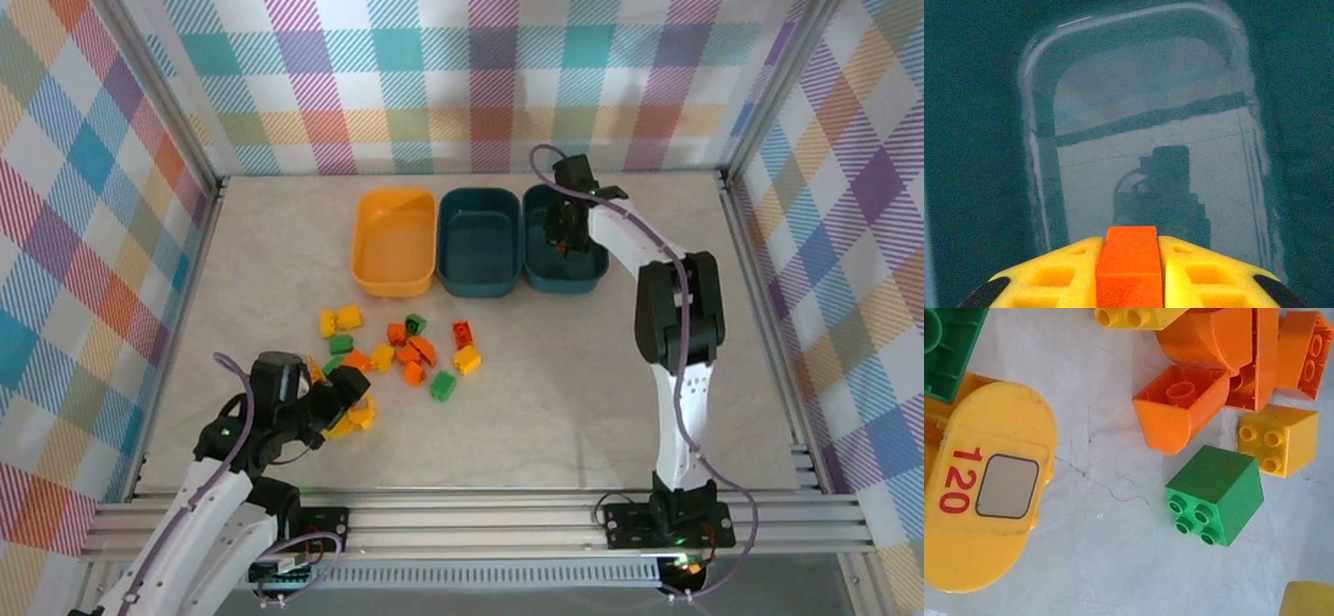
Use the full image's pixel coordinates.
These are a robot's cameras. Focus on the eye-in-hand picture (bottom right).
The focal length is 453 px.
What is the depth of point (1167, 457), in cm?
23.4
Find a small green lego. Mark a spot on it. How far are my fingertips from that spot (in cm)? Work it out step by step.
Where the fingertips would meet: at (1083, 606), depth ≈ 9.3 cm
Small green lego: at (1216, 493), depth ≈ 22.0 cm
Ahead = object depth − fingertip depth = 22.0 − 9.3 = 12.7 cm
Right of the fingertips ≈ 6.6 cm
Down from the fingertips ≈ -0.7 cm
Straight-line distance = √(ahead² + right² + down²) = √(12.7² + 6.6² + (-0.7)²) = 14.3 cm
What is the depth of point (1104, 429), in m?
0.200
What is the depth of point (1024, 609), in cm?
19.1
